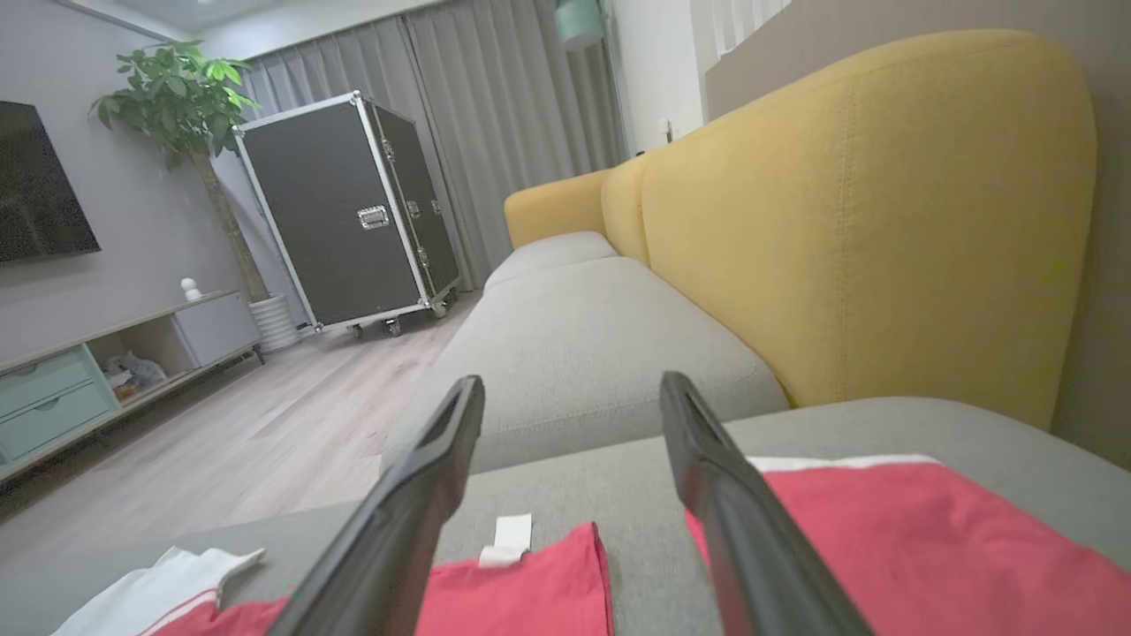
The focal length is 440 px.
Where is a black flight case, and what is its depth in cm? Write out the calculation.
Pixel: (345, 213)
Endpoints: (317, 103), (389, 330)
Size in pixels = sqrt((389 - 317)**2 + (330 - 103)**2) = 238 px
Physical size ~ 125.4 cm
Distance from the camera = focal length * physical size / size in pixels = 440 * 125.4 / 238 = 231.8 cm
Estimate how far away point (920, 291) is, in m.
0.456
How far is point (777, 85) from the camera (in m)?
1.076
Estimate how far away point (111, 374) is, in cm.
200.0
